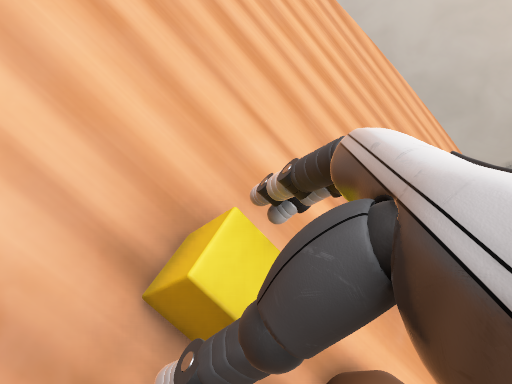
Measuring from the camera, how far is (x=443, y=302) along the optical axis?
6.0 cm

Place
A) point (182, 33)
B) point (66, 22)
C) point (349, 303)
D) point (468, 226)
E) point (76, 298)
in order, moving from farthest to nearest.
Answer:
point (182, 33), point (66, 22), point (76, 298), point (349, 303), point (468, 226)

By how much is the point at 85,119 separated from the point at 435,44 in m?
2.354

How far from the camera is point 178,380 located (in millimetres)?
115

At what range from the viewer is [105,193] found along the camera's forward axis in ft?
0.622

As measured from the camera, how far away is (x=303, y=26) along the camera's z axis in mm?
477

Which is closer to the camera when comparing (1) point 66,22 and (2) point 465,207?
(2) point 465,207

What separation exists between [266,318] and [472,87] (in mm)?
2533

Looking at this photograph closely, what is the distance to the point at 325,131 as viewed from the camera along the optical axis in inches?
15.41

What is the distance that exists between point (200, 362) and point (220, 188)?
0.149 meters

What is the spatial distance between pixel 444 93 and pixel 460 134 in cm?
32.8

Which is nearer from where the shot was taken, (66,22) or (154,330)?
(154,330)

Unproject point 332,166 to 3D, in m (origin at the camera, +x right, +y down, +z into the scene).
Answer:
(0.027, -0.009, 0.122)

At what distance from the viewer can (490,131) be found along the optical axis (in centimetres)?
224.7

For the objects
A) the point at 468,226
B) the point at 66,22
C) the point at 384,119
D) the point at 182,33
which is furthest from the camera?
the point at 384,119

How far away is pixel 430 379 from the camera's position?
325 mm

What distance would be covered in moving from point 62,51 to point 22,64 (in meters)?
0.027

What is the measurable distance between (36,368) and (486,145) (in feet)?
9.056

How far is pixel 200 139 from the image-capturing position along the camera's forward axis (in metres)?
0.255

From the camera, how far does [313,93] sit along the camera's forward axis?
0.411m

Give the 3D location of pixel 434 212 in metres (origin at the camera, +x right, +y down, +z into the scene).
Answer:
(0.036, 0.004, 0.069)

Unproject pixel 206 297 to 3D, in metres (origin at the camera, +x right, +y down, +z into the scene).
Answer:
(-0.022, 0.047, 0.150)

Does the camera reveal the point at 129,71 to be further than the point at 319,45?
No
